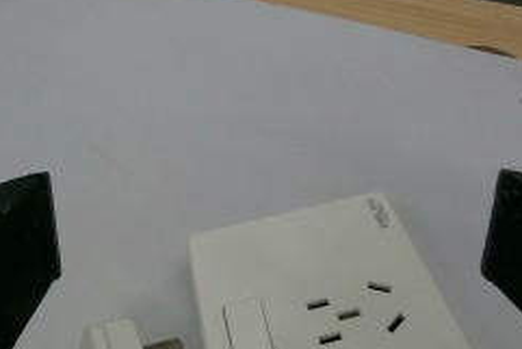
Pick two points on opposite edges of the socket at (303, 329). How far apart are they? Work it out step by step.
True span ≈ 8.5 cm
Endpoints: (204, 347), (445, 304)
Span in pixels = sqrt((445 - 204)^2 + (347 - 304)^2) = 245 px
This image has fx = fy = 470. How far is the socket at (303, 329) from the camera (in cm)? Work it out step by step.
Distance from the camera = focal length * true span / span in pixels = 470 * 8.5 / 245 = 16.3 cm
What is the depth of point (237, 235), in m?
0.191
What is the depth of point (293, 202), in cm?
22.9
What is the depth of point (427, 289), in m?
0.168
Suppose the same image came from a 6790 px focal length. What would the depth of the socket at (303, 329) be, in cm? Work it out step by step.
Distance from the camera = focal length * true span / span in pixels = 6790 * 8.5 / 245 = 235.6 cm
